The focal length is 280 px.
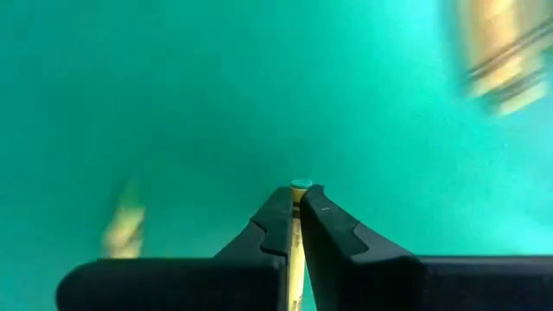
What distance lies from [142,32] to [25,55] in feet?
0.125

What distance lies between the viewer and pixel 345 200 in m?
0.129

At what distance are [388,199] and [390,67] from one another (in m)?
0.061

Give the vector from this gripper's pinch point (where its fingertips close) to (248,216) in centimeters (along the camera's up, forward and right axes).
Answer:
(-0.8, 1.0, -2.2)

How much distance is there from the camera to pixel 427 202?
5.51 inches

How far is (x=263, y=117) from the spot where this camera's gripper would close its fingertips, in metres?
0.037

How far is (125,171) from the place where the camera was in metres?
0.106

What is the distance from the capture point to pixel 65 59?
0.096 metres

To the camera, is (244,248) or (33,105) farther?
(33,105)

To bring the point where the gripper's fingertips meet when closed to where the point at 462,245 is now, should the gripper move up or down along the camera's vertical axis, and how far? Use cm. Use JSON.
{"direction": "down", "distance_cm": 3.1}

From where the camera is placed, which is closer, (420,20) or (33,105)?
(33,105)

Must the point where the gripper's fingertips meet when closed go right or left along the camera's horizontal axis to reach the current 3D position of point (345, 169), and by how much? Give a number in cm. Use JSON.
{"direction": "right", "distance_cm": 2.1}

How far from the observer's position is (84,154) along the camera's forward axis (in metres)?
0.101

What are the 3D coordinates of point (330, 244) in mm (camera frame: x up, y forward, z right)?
(-23, 70, 14)

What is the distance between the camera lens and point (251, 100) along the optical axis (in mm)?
113

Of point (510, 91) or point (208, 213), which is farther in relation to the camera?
point (510, 91)

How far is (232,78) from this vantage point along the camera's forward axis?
0.362ft

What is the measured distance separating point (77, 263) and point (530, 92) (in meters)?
0.226

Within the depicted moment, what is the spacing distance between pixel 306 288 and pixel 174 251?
61 mm

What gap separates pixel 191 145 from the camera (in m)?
0.110

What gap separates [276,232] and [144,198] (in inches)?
2.53

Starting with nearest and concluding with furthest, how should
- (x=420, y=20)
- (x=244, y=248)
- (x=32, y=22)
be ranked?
(x=244, y=248)
(x=32, y=22)
(x=420, y=20)

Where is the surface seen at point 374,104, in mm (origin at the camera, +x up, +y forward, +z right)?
(22, 126, 45)

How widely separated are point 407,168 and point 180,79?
0.109 m

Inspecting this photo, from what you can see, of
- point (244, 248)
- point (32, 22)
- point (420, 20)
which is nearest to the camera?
point (244, 248)

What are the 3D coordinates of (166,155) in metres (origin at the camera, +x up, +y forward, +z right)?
(-0.001, 0.108, -0.042)

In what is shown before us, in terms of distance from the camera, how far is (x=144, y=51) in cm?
10.2
